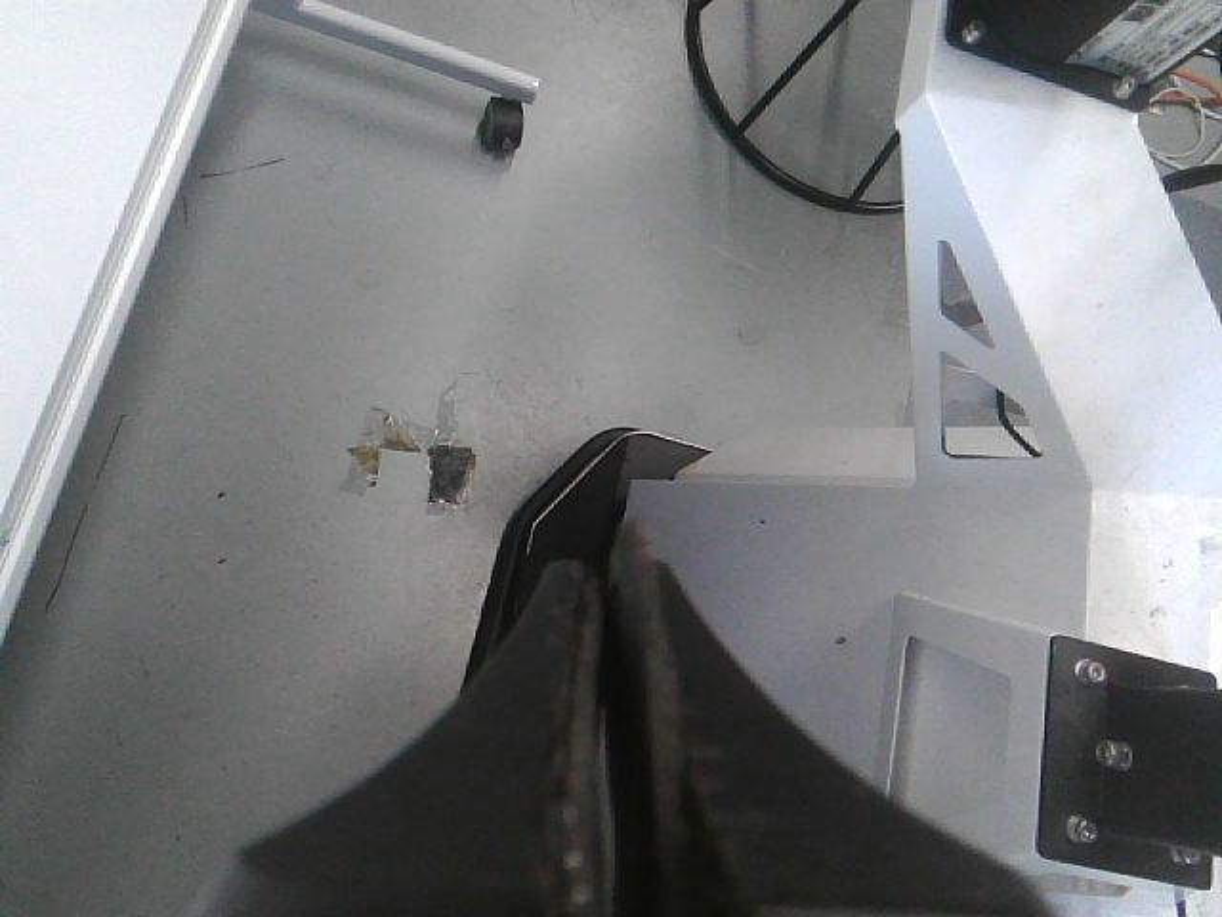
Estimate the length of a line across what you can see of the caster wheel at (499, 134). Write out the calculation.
Real size ≈ 6.6 cm
Endpoints: (494, 154), (508, 100)
Size in pixels = √((508 - 494)² + (154 - 100)²) = 56 px
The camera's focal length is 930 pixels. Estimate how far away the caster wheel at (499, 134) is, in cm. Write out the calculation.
Distance = focal length · real size / size in pixels = 930 · 6.6 / 56 = 109.6 cm
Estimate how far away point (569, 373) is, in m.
1.095
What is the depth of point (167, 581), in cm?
93.3
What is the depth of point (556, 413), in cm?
108.0
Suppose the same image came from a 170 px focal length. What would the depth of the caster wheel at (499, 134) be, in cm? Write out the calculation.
Distance = focal length · real size / size in pixels = 170 · 6.6 / 56 = 20.0 cm
